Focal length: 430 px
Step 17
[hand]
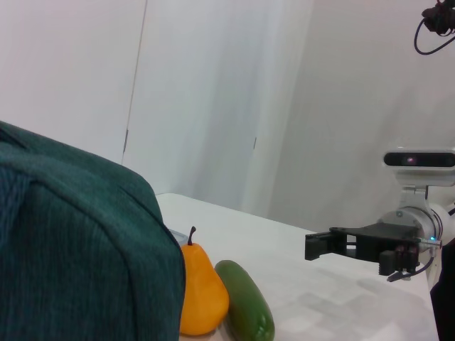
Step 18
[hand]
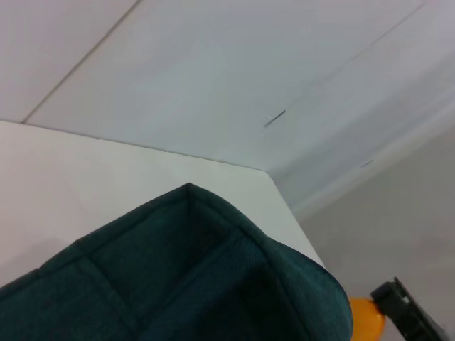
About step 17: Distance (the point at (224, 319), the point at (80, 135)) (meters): 0.4
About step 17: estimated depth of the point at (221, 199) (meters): 1.3
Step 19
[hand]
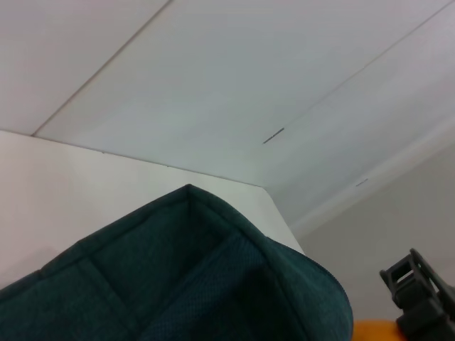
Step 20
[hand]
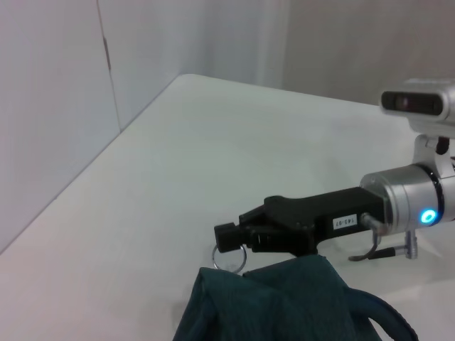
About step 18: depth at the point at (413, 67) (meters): 0.8
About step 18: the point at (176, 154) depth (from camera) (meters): 0.6
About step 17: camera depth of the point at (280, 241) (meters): 0.8
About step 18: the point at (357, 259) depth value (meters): 1.5
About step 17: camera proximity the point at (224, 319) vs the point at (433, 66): point at (224, 319)
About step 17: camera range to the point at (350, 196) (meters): 1.6
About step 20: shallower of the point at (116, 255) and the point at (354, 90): point at (116, 255)
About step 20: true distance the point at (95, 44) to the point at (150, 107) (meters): 0.2
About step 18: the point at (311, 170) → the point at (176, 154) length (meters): 0.5
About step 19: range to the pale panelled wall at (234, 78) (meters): 0.5
